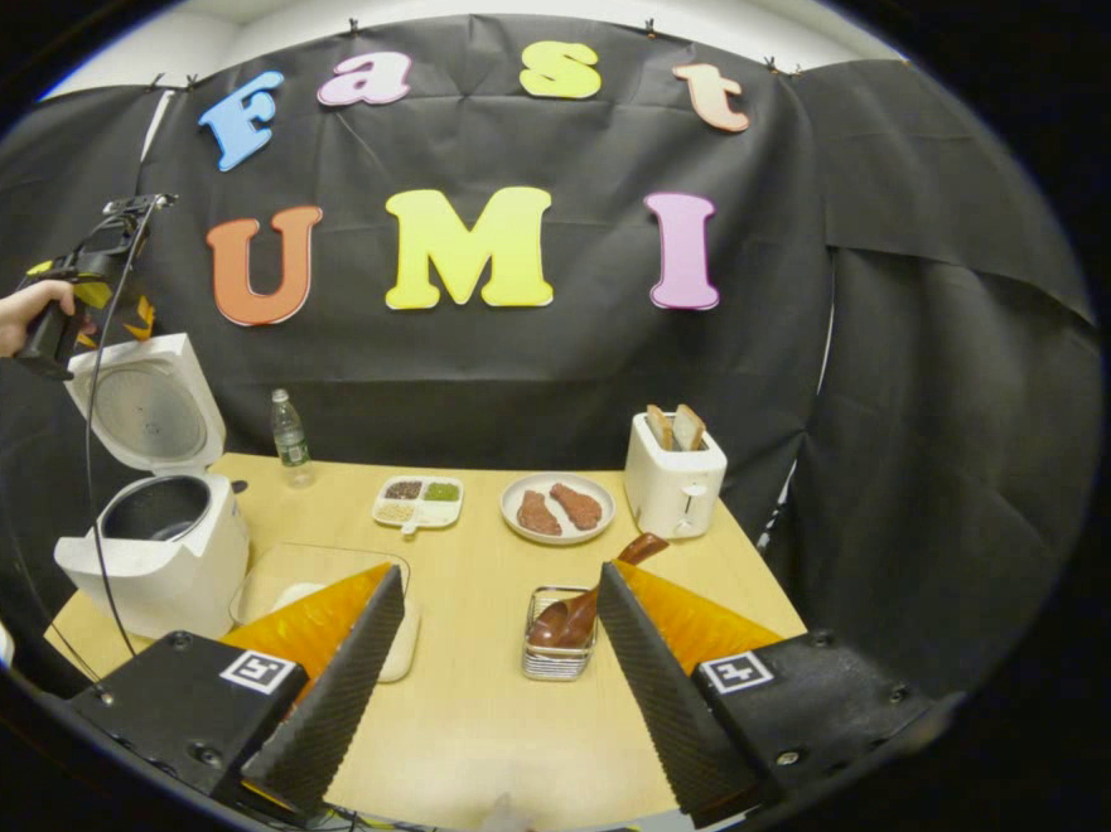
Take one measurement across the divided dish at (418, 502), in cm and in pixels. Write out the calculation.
Real span ≈ 16.3 cm
Opposite edges: (373, 504), (462, 504)
Apparent span = 462 − 373 = 89 px
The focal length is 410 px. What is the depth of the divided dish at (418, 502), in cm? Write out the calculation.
Distance from the camera = focal length × real span / apparent span = 410 × 16.3 / 89 = 75.1 cm
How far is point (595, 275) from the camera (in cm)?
80.4
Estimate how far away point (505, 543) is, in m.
0.617
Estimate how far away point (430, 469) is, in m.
0.873
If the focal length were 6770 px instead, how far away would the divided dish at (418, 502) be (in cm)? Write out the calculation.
Distance from the camera = focal length × real span / apparent span = 6770 × 16.3 / 89 = 1239.9 cm
